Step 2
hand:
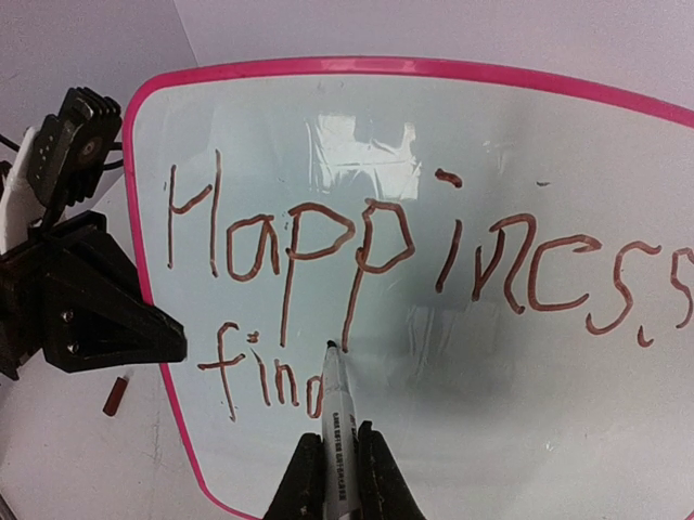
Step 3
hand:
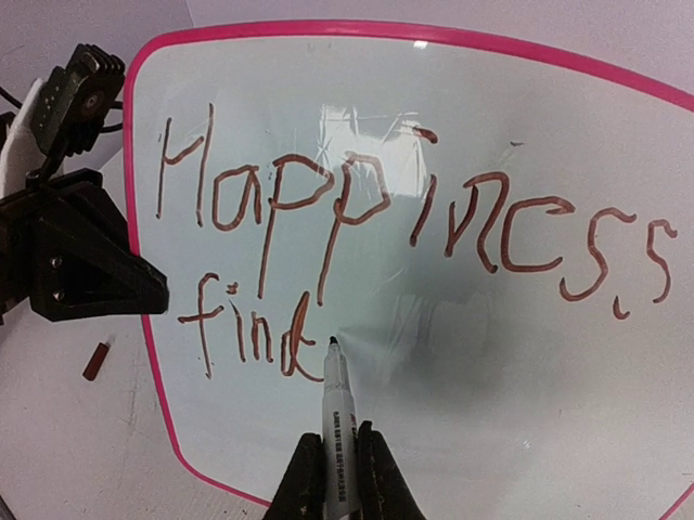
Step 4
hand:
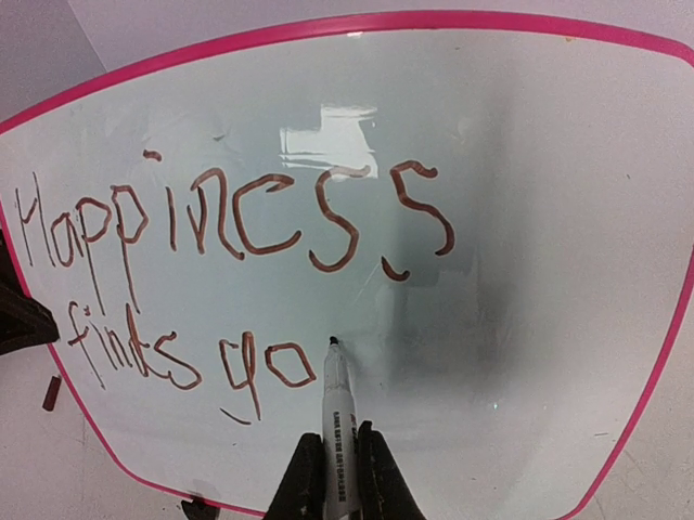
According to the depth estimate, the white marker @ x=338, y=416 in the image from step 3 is 9.5 centimeters from the camera.
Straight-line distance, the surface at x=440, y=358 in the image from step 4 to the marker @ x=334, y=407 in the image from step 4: 6.4 centimeters.
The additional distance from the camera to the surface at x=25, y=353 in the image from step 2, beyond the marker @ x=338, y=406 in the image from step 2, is 4.4 centimeters.
